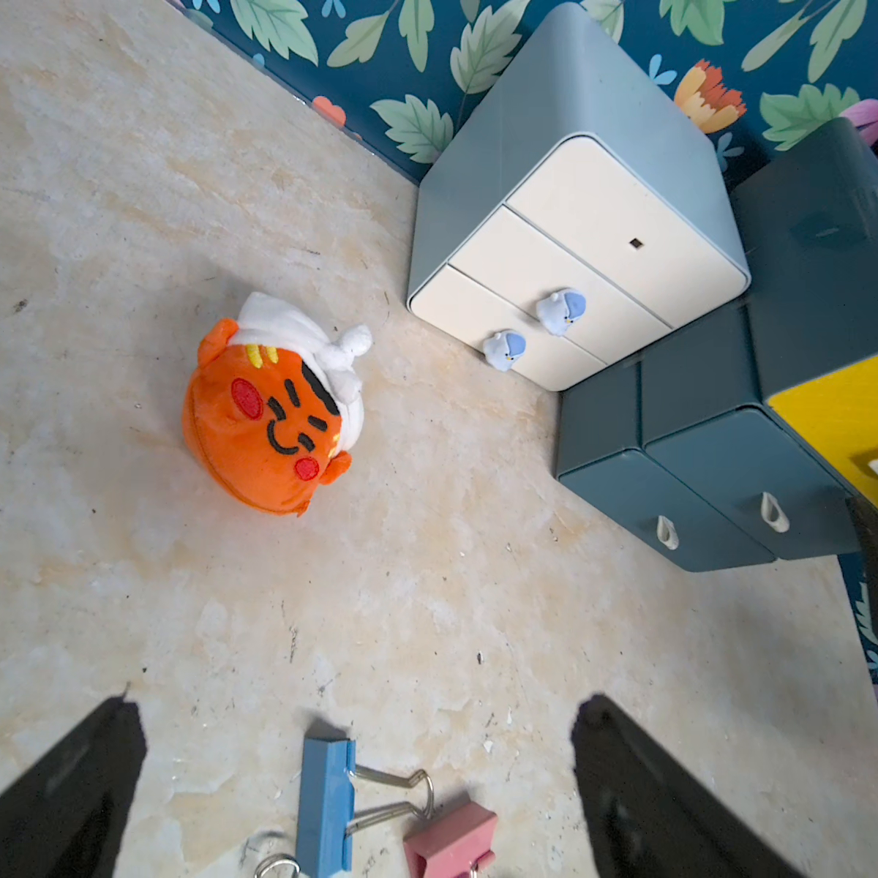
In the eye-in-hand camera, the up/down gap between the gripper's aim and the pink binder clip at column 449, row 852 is 20.3 cm down.
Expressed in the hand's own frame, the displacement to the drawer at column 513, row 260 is 9.9 cm to the right, 4.1 cm up and 28.5 cm forward.
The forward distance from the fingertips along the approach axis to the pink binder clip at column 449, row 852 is 7.4 cm.
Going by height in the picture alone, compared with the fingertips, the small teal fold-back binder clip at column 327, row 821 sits lower.
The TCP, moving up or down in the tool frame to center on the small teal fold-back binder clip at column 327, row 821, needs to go 16.5 cm down.
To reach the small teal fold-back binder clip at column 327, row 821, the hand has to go left.
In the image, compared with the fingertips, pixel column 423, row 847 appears lower.
